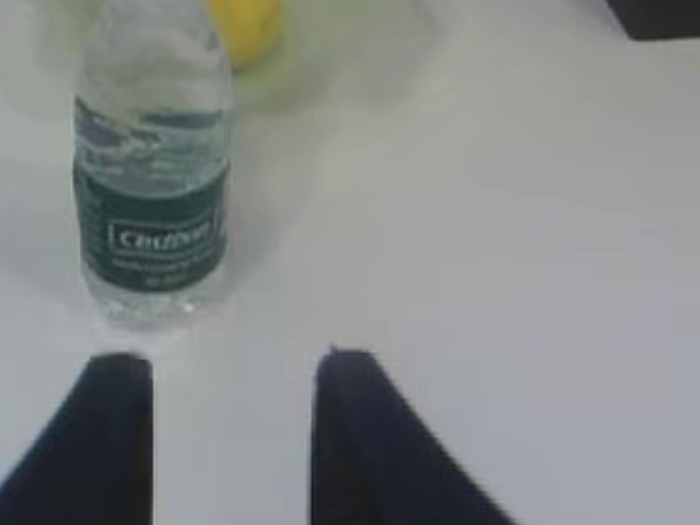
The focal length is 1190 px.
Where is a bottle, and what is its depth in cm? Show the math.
Location: (154, 86)
Edges: (76, 120), (232, 120)
Apparent size = 232 − 76 = 156 px
Real size ≈ 5.7 cm
Depth = focal length × real size ÷ apparent size = 1190 × 5.7 ÷ 156 = 43.5 cm
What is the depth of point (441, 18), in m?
0.660
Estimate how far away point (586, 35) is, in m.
0.651
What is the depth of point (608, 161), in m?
0.575
